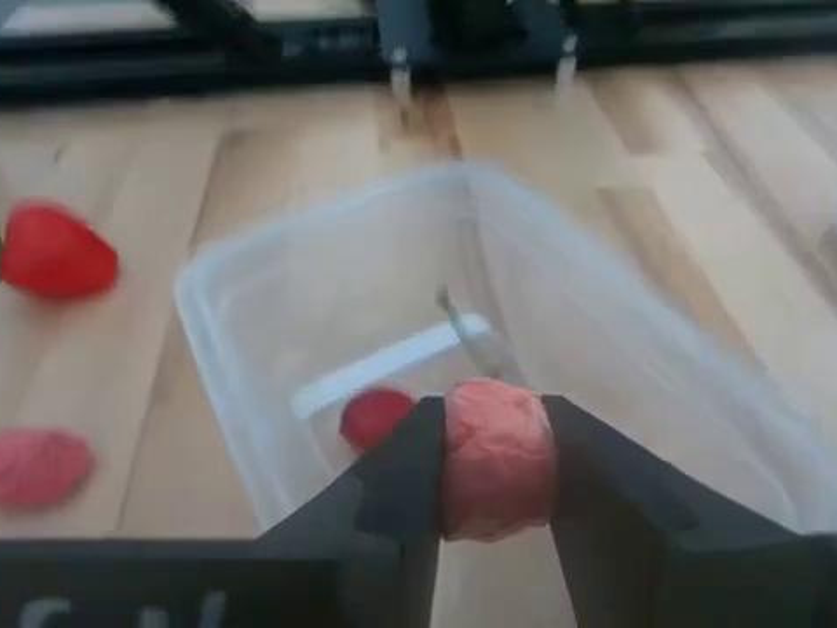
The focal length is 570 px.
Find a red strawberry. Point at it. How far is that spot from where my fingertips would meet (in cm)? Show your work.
Where the fingertips would meet: pixel (497, 413), depth ≈ 10.9 cm
Red strawberry: pixel (54, 260), depth ≈ 22.9 cm
Ahead = object depth − fingertip depth = 22.9 − 10.9 = 12.0 cm
Right of the fingertips ≈ -16.9 cm
Down from the fingertips ≈ -4.2 cm
Total distance = √(ahead² + right² + down²) = √(12.0² + (-16.9)² + (-4.2)²) = 21.1 cm
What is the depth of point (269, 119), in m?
0.344
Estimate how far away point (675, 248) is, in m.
0.260
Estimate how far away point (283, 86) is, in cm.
36.9
